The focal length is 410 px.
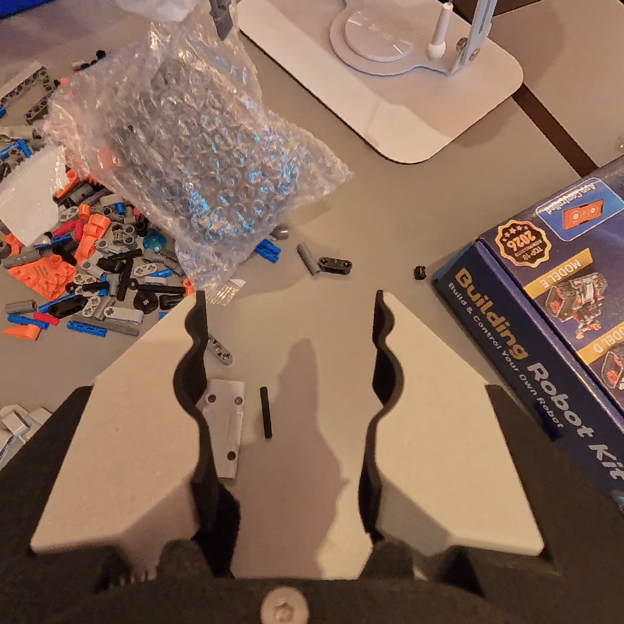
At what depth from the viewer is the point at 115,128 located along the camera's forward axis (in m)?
0.197

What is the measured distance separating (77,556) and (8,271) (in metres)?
0.275

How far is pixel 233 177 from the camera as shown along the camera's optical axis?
0.217 m

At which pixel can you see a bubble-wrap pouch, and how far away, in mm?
(193, 165), 210 mm

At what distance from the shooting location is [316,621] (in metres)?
0.047

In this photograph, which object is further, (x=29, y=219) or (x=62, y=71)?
(x=62, y=71)

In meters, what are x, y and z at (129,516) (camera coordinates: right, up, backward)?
(-0.029, -0.032, -0.061)

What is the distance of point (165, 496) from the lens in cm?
6.4

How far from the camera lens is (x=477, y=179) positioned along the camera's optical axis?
1.093 feet

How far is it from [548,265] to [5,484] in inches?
10.13

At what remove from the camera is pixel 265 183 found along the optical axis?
0.725 feet

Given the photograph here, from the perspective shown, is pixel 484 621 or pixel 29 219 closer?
pixel 484 621

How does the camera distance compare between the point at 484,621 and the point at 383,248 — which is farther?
the point at 383,248

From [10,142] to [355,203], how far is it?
26.2 cm

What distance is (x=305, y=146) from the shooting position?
22.8 centimetres

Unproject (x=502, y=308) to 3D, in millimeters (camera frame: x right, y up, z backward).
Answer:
(108, 1, -240)

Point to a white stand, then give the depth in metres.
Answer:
(382, 76), 0.359 metres

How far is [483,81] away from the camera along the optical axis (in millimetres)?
369

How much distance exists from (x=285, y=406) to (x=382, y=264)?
0.123 metres
